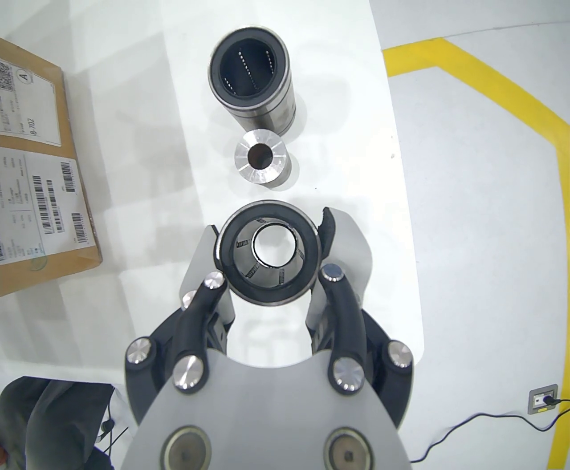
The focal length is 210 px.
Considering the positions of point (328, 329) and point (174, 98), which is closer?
point (328, 329)

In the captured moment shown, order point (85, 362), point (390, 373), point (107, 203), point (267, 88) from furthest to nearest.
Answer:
1. point (85, 362)
2. point (107, 203)
3. point (267, 88)
4. point (390, 373)

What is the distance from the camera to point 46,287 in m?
0.266

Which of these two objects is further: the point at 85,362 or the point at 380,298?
the point at 85,362

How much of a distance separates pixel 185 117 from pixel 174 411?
0.229 metres

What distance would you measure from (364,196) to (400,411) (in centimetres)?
15.8

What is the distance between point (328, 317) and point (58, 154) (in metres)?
0.304

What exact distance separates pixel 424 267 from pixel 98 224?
0.877m

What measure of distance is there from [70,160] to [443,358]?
3.706 ft

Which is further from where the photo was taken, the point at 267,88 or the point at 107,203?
the point at 107,203

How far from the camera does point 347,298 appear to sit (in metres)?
0.078

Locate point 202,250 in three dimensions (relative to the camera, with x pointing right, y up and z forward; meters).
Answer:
(-0.037, -0.011, 0.104)

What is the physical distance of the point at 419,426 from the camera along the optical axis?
2.500 ft

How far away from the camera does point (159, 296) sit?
0.777 feet

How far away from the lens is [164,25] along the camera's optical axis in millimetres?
197

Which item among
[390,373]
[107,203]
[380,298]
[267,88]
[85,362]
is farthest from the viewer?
[85,362]

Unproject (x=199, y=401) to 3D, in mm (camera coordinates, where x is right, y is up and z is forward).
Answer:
(-20, -44, 52)

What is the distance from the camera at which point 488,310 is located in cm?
68.3

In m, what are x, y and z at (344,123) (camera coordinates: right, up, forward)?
(0.058, 0.092, 0.182)

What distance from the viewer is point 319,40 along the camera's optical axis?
0.578 feet

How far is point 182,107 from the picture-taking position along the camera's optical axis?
8.06 inches

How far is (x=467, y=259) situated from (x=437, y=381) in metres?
0.475

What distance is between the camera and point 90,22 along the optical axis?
0.687 feet
